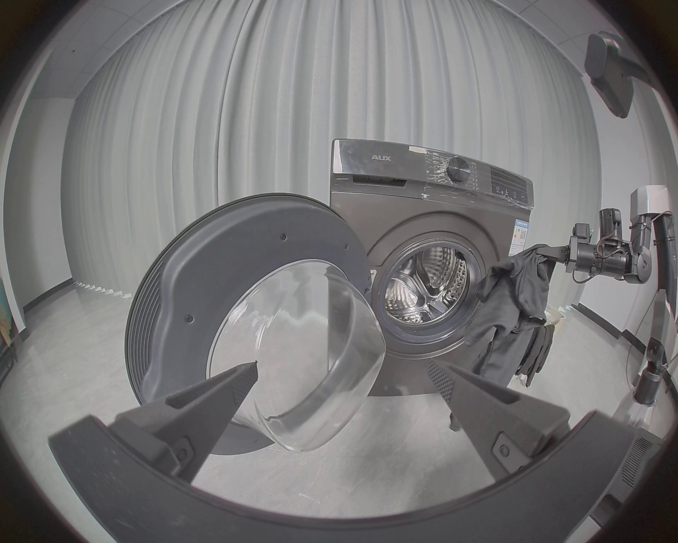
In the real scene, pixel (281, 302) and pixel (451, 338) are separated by 56.2 cm, point to point.
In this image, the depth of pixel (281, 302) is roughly 22.4 cm.
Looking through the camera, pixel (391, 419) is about 54.5 cm away.
